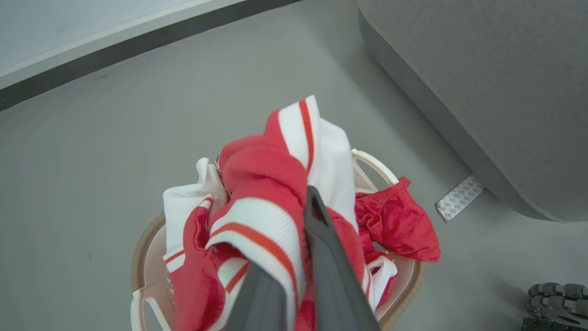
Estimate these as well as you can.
[INFO] depth difference (the spot at pixel (322,93) farther than the basket seen at (138,257)) (millimetres): 258
[INFO] the spot at pixel (153,89) camera distance (millimetres): 447
[INFO] nearer item, the spot at pixel (156,269) vs the spot at pixel (406,11): spot at pixel (156,269)
[INFO] more distant of the spot at pixel (528,92) / the spot at pixel (77,78): spot at pixel (77,78)
[INFO] the spot at pixel (381,216) distance from lens (millimetres): 257
